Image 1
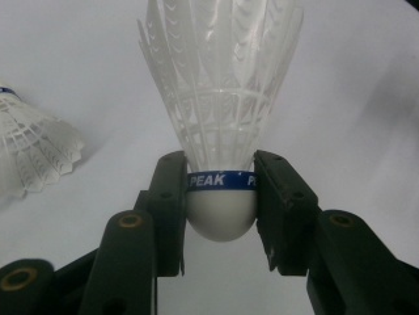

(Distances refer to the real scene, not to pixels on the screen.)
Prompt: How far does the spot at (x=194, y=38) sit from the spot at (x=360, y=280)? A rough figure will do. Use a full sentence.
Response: The real-world distance between the spot at (x=360, y=280) and the spot at (x=194, y=38) is approximately 6cm.

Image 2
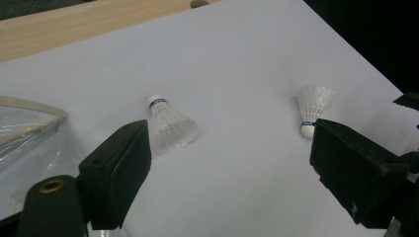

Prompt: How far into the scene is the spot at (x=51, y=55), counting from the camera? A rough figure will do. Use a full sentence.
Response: Seen from the camera, the spot at (x=51, y=55) lies at a depth of 30cm.

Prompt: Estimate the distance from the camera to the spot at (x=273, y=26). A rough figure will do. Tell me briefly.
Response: The spot at (x=273, y=26) lies at roughly 46cm from the camera.

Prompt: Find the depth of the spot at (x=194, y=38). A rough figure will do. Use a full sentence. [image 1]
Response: The distance between the lens and the spot at (x=194, y=38) is 7cm.

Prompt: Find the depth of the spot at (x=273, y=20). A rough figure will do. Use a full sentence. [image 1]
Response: Relative to the camera, the spot at (x=273, y=20) sits at a depth of 7cm.

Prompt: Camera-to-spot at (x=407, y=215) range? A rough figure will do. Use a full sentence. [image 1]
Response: The camera sees the spot at (x=407, y=215) at a depth of 28cm.

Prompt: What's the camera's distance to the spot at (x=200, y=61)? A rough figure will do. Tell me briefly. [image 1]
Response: From the lens, the spot at (x=200, y=61) is about 7cm away.

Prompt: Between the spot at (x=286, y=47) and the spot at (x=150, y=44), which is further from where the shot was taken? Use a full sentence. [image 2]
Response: Seen from the camera, of the spot at (x=150, y=44) and the spot at (x=286, y=47) the further one is the spot at (x=286, y=47).

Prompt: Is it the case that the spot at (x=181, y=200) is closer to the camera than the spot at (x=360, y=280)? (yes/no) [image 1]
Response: No

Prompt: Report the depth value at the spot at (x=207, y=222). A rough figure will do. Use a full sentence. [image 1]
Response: Along the camera's viewing axis, the spot at (x=207, y=222) is 8cm out.

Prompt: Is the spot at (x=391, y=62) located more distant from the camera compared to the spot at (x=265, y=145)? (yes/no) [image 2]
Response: Yes

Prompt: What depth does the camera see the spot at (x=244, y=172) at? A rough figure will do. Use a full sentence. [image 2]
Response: The picture puts the spot at (x=244, y=172) at a depth of 30cm.

